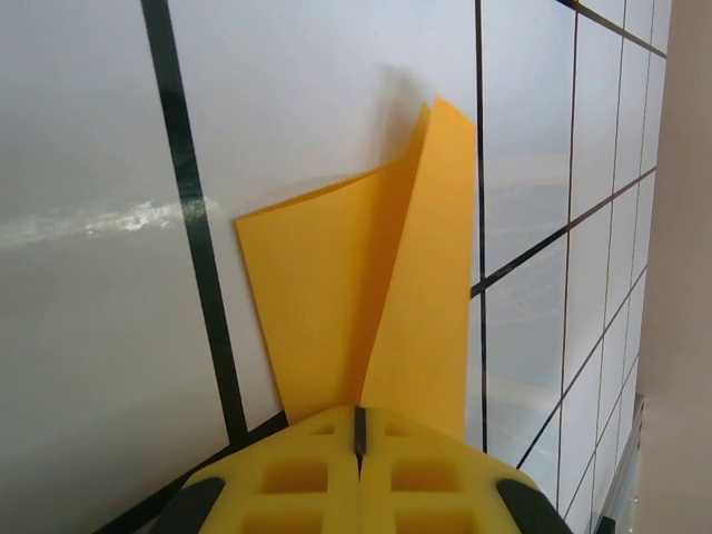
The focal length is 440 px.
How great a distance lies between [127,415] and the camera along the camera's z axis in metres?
0.063

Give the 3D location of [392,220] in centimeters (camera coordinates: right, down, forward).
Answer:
(0.9, -1.1, 10.1)

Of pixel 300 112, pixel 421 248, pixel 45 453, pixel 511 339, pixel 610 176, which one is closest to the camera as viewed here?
pixel 45 453

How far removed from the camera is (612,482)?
0.440 meters

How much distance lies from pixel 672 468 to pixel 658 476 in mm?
24

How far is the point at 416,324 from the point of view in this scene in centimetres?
10.8

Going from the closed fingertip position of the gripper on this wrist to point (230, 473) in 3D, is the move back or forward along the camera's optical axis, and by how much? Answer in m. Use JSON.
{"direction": "back", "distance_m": 0.029}

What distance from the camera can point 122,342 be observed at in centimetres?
6.2

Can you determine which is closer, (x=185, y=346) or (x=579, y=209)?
(x=185, y=346)

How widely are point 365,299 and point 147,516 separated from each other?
55 millimetres

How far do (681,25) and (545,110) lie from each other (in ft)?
1.317

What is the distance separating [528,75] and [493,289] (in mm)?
81

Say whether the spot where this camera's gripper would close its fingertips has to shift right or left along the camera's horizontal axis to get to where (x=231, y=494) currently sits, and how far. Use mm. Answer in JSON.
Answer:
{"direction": "left", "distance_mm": 18}

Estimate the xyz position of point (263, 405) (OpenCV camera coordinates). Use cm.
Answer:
(-1.7, 2.6, 8.3)

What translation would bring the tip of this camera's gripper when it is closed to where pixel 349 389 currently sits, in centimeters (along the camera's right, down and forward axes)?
(-0.2, -0.8, 0.1)

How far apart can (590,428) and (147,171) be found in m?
0.356

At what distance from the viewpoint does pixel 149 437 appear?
0.218 ft

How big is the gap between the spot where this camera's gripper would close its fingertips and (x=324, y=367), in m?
0.016

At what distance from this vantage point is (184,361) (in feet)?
0.228

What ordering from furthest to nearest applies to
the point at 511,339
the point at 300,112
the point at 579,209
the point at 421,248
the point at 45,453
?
the point at 579,209 > the point at 511,339 > the point at 421,248 > the point at 300,112 > the point at 45,453

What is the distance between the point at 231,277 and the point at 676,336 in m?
0.611

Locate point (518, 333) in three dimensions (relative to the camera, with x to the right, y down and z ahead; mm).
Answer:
(69, 27, 184)

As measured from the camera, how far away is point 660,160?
1.560 feet

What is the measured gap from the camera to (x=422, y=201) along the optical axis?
0.107 meters

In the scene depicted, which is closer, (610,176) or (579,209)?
(579,209)

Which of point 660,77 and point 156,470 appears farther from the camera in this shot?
point 660,77

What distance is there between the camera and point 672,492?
22.91 inches
